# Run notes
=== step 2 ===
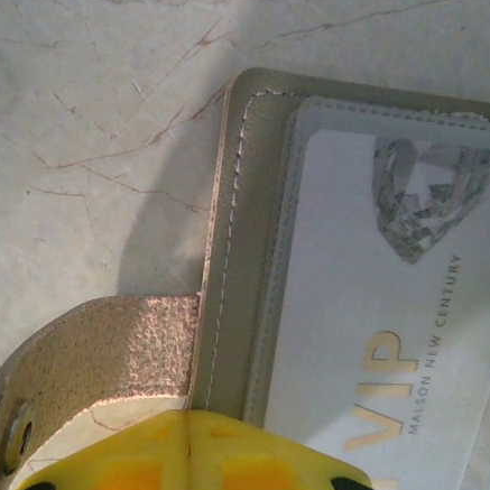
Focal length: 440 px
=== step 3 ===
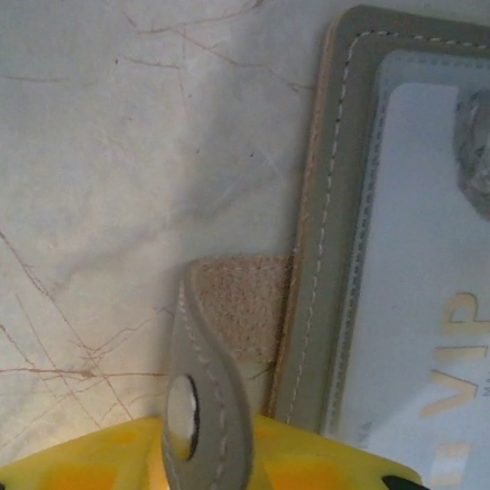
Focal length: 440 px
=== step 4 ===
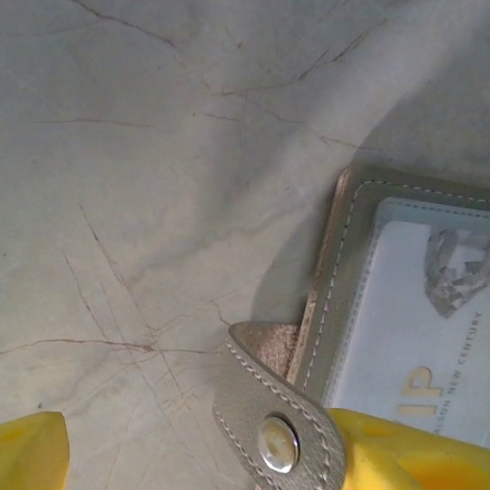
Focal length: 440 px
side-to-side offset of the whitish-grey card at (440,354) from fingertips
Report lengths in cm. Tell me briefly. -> Something like 6.4 cm to the right.
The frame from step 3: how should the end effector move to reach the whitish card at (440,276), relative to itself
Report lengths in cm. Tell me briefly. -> You'd move 4.8 cm to the right, 3.3 cm up and 0.7 cm forward.
